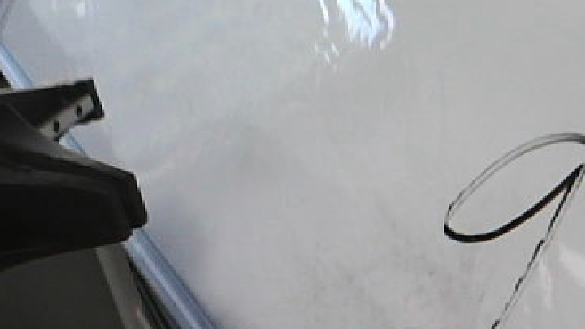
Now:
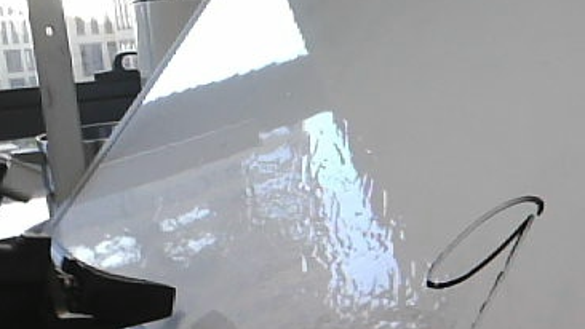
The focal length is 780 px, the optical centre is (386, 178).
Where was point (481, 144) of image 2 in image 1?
[511, 41]
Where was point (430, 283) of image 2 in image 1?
[449, 231]
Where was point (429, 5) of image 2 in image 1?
out of view
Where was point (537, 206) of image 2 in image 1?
out of view
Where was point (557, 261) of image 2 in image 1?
out of view
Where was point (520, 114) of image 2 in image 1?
[564, 3]
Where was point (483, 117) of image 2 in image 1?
out of view
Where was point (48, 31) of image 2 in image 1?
out of view
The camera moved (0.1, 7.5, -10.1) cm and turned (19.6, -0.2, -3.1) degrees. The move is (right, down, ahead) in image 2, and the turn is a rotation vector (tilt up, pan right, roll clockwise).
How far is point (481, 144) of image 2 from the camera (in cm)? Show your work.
Same point in image 1: (511, 41)
Lens distortion: small
Corrected for the turn = (511, 41) rotated by (-19.6, 0.2, 3.1) degrees = (514, 317)
Disparity in y = 317 - 144 = 173 px
Pixels from centre = 317 - 178 = 139 px
Depth = (focal length * move down - pixels from centre * move ahead) / disparity = (780 * 7.5 - 139 * (-10.1)) / 173 = (5850 - (-1403.9)) / 173 = 7253.9 / 173 = 41.9 cm
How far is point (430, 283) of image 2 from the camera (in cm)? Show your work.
Same point in image 1: (449, 231)
Lens distortion: small
Corrected for the turn = (449, 231) rotated by (-19.6, 0.2, 3.1) degrees = (447, 521)
Disparity in y = 521 - 283 = 238 px
Pixels from centre = 521 - 178 = 343 px
Depth = (focal length * move down - pixels from centre * move ahead) / disparity = (780 * 7.5 - 343 * (-10.1)) / 238 = (5850 - (-3464.3)) / 238 = 9314.3 / 238 = 39.1 cm
